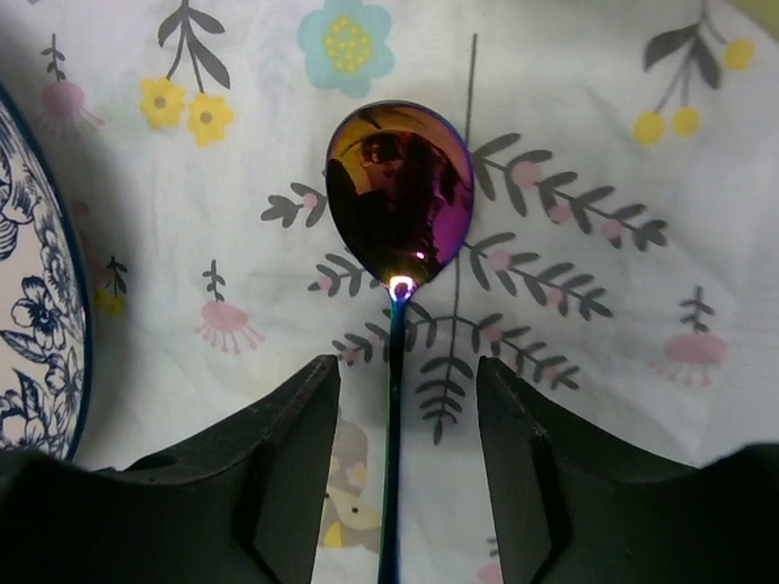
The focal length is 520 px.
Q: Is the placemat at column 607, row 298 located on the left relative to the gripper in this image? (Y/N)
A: N
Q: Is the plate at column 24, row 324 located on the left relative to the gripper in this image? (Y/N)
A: Y
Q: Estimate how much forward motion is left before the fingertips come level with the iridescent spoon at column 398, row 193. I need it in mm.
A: 20 mm
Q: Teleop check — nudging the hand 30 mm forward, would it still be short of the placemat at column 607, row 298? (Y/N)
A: N
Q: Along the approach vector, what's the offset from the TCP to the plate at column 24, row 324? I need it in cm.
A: 2.1 cm
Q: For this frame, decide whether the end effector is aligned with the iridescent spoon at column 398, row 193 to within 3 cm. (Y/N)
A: N
